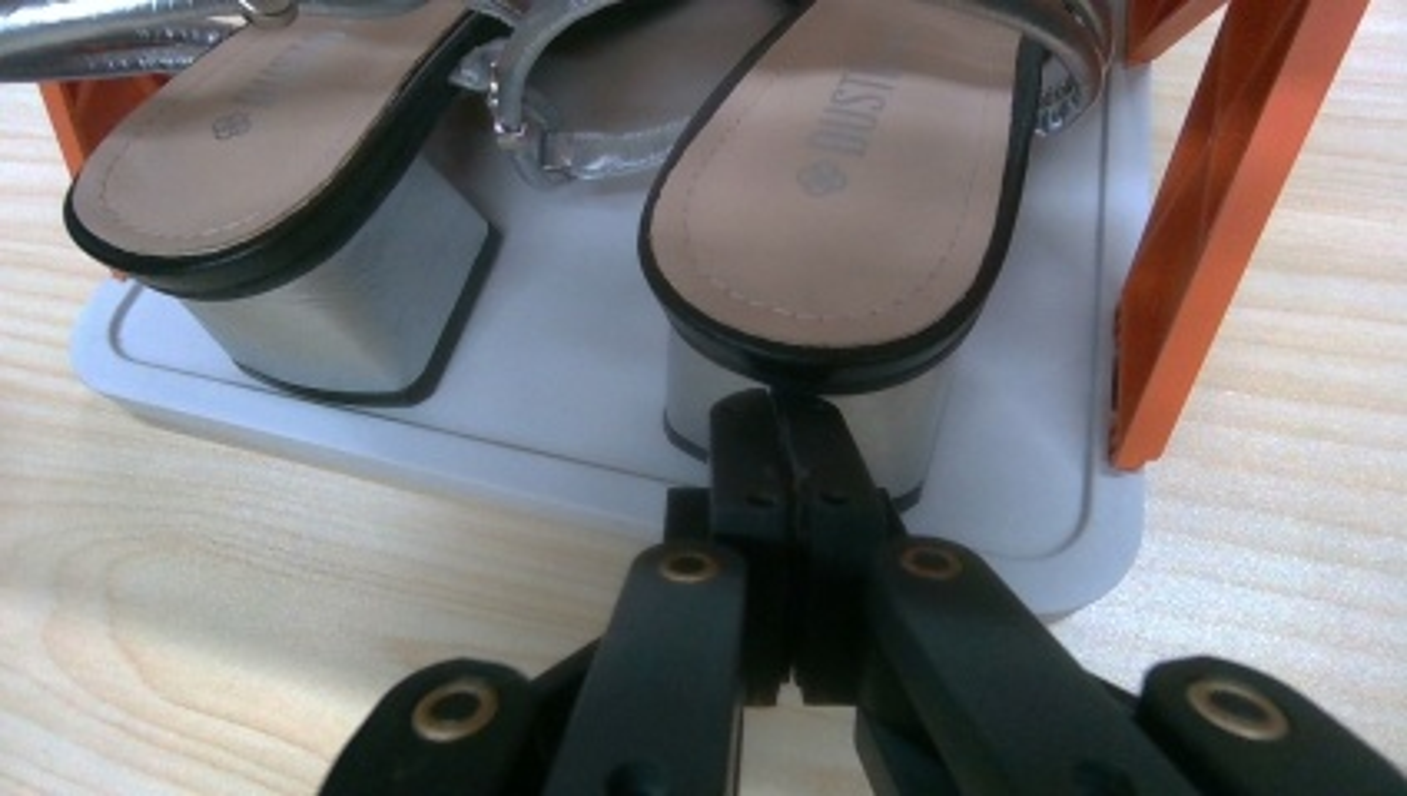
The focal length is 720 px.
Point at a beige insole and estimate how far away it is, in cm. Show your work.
Position in the image: (824, 223)
Endpoints: (704, 127), (993, 216)
Apparent span = sqrt((993 - 704)^2 + (216 - 127)^2) = 302 px
Actual span: about 4.0 cm
Distance = focal length * actual span / apparent span = 720 * 4.0 / 302 = 9.5 cm
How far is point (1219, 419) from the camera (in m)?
0.15
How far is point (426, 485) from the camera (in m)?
0.15
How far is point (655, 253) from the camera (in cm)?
8.7
